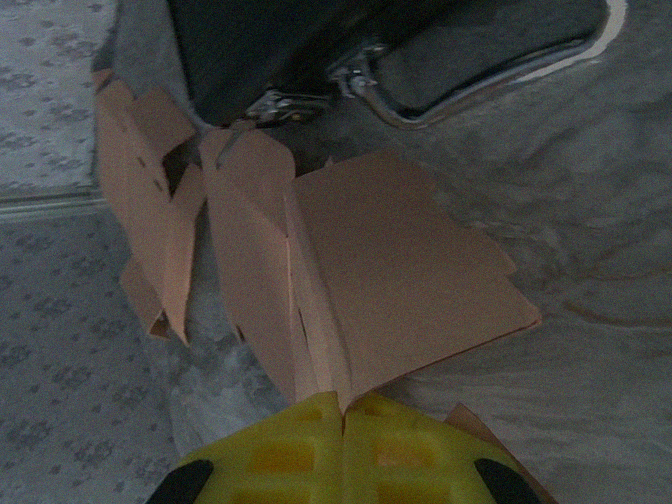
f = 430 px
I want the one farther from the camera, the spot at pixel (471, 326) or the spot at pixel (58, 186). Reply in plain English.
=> the spot at pixel (58, 186)
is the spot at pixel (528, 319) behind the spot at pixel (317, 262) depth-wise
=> no
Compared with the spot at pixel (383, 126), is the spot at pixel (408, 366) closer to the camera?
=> yes
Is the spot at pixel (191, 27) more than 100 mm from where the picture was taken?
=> yes
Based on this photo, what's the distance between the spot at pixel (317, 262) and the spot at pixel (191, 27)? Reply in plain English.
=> Estimated: 173 mm.
